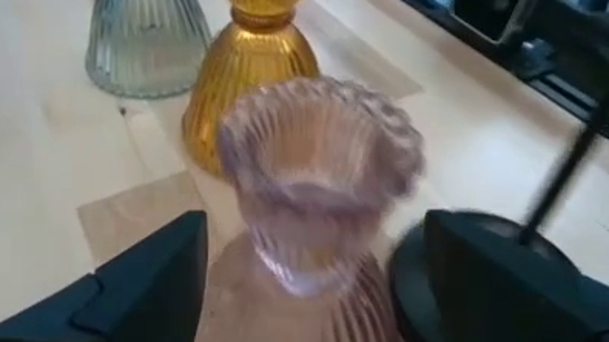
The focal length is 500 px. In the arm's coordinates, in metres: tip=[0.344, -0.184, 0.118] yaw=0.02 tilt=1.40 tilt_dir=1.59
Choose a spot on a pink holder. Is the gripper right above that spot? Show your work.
Pink holder: pixel (307, 238)
Spot straight below the gripper: (319, 237)
Gap right in the image ≈ -0.003 m
Gap up in the image ≈ -0.014 m
Image right, in the arm's axes = (cos(yaw), sin(yaw)) = (cos(0.02), sin(0.02)) = (1.000, 0.020)
Image up, in the arm's axes = (-sin(yaw), cos(yaw)) = (-0.020, 1.000)
Move = gap right * image right + gap up * image up = -0.003 * (1.000, 0.020) + (-0.014) * (-0.020, 1.000) = (-0.003, -0.014) m
Target = tip + move = (0.344, -0.184) + (-0.003, -0.014) = (0.341, -0.198) m
Distance to move = sqrt((-0.003)^2 + (-0.014)^2) = 0.014 m
Lined up (within 0.02 m)? 0.014 < 0.02, so yes
